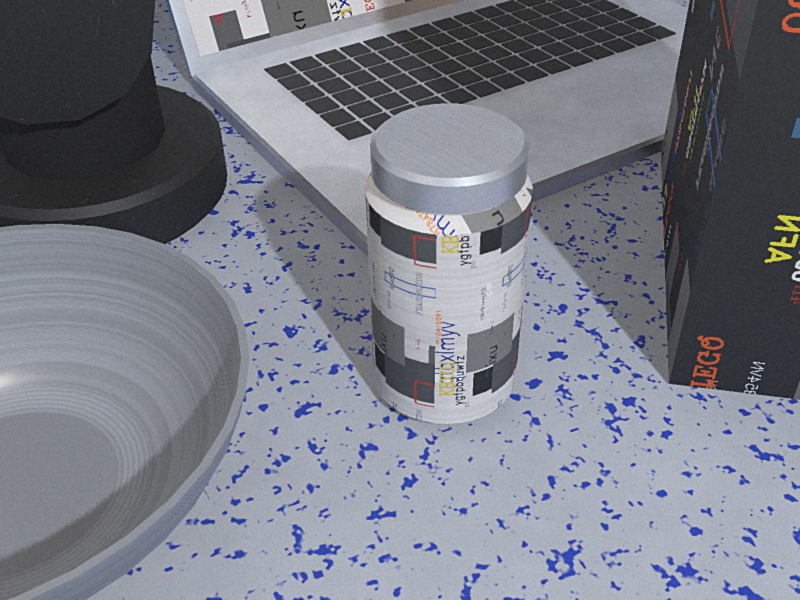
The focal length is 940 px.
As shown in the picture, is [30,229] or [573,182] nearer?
[30,229]

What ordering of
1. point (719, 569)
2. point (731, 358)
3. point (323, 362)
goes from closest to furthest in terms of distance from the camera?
point (719, 569), point (731, 358), point (323, 362)

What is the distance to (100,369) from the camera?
40.3 centimetres

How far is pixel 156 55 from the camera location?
2.196ft

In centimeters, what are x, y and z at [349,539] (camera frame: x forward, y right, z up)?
(34.8, -1.9, -8.8)

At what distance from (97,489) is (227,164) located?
9.64 inches

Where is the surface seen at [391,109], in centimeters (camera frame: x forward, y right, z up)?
(57.8, -0.5, 11.7)

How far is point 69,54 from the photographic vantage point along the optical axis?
418mm

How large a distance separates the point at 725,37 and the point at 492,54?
28.9 cm

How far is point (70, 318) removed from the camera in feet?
1.34

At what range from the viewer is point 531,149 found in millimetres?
539

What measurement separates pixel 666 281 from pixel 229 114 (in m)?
0.29

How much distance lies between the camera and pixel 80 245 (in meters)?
0.40

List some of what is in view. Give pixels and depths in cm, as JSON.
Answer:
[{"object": "jar", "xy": [447, 259], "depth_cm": 33.1}]

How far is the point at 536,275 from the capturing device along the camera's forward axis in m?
0.47

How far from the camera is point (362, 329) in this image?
0.44 meters

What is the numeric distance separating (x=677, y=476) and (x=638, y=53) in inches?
14.07

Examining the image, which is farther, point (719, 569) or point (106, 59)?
point (106, 59)
